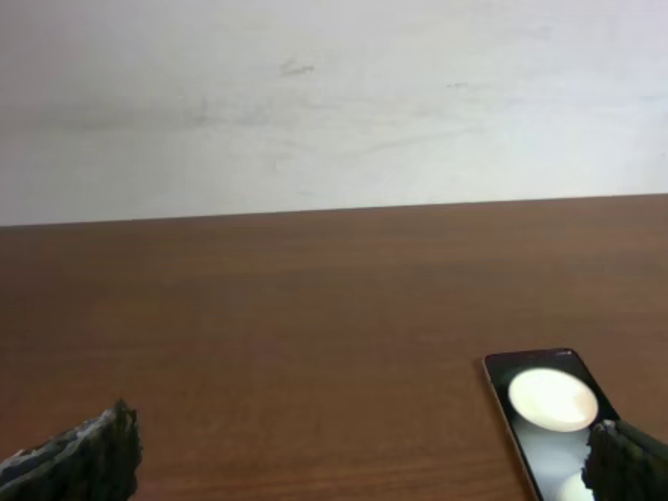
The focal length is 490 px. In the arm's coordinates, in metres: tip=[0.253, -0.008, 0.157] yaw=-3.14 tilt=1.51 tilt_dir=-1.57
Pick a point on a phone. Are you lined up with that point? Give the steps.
Phone: pixel (554, 404)
Going straight down, the gripper lands: below the image
Gap right in the image: about 0.112 m
Gap up in the image: about 0.170 m
Image right, in the arm's axes = (cos(yaw), sin(yaw)) = (cos(-3.14), sin(-3.14)) = (-1.000, -0.002)
Image up, in the arm's axes = (-sin(yaw), cos(yaw)) = (0.002, -1.000)
Move = gap right * image right + gap up * image up = 0.112 * (-1.000, -0.002) + 0.170 * (0.002, -1.000) = (-0.112, -0.170) m
Target = tip + move = (0.253, -0.008) + (-0.112, -0.170) = (0.141, -0.178) m
Distance to move = sqrt((-0.112)^2 + (-0.170)^2) = 0.204 m
Lined up (within 0.02 m)? 0.204 >= 0.02, so no
